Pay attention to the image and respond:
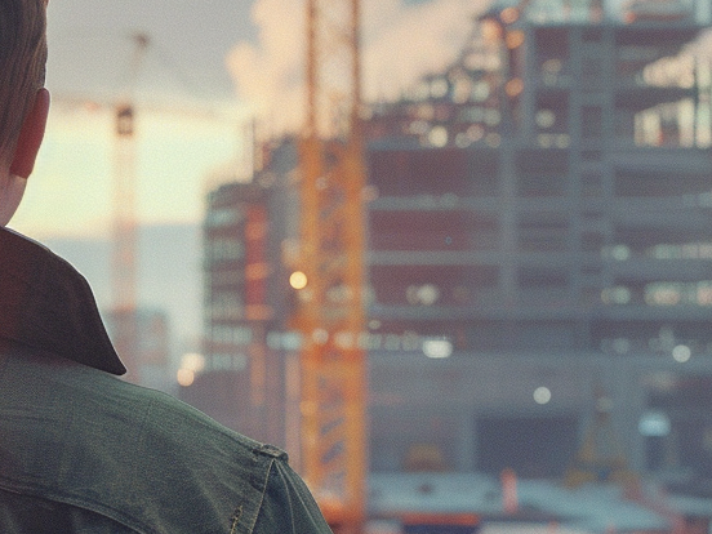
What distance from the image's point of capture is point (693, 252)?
75878mm

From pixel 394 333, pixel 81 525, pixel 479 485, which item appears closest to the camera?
pixel 81 525

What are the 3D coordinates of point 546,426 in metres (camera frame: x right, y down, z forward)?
(9.87, 8.33, 66.16)

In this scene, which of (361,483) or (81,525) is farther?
(361,483)

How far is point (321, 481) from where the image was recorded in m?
38.5

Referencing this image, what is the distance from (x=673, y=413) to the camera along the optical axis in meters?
69.1

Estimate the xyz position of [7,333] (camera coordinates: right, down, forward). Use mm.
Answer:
(-416, 79, 1454)

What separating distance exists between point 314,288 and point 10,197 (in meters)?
36.1

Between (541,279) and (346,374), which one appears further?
(541,279)

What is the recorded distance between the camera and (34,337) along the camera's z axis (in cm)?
146

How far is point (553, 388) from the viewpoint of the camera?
6591cm

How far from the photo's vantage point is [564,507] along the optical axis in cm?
4909

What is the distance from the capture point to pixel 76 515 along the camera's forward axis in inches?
54.5

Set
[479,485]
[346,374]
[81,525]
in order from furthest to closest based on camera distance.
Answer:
[479,485] → [346,374] → [81,525]

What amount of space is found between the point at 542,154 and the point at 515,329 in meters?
10.3

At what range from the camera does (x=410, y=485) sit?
5857cm

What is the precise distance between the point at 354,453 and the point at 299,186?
40.4 meters

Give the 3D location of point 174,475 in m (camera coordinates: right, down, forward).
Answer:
(-0.21, 0.24, 1.44)

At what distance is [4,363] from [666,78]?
81.5 m

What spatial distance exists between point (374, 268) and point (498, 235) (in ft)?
23.4

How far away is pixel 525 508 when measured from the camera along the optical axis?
4786 cm

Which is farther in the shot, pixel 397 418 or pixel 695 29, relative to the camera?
pixel 695 29

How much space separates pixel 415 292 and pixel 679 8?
90.2ft
